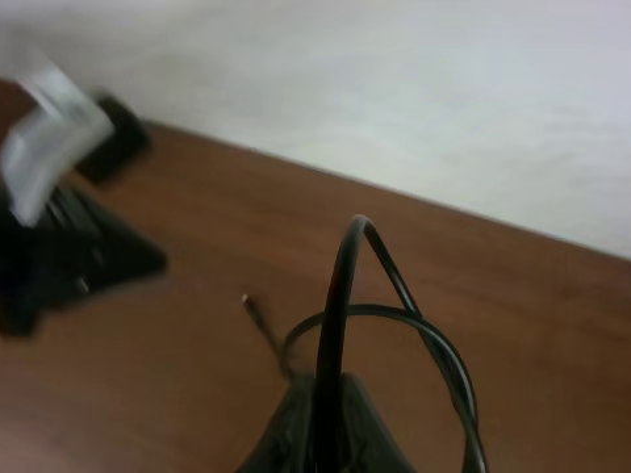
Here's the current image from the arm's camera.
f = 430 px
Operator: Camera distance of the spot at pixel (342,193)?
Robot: Around 57.6 centimeters
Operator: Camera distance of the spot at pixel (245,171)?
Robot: Around 59.9 centimeters
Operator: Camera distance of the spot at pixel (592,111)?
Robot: Around 34.8 centimeters
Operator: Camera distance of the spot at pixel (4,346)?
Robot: Around 51.4 centimeters
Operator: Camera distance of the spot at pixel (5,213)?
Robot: Around 22.3 centimeters
